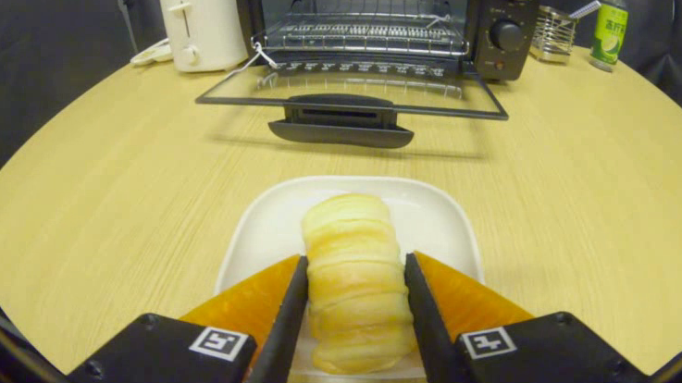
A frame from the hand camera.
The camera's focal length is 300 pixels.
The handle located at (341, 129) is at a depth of twenty-one centimetres.
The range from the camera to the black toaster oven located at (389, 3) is forty centimetres.
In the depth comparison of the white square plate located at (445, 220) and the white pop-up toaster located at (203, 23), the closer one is the white square plate.
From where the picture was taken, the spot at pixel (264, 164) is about twenty-three centimetres away.
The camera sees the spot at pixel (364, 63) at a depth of twenty-seven centimetres.
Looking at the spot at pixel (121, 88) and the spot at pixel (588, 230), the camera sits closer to the spot at pixel (588, 230).
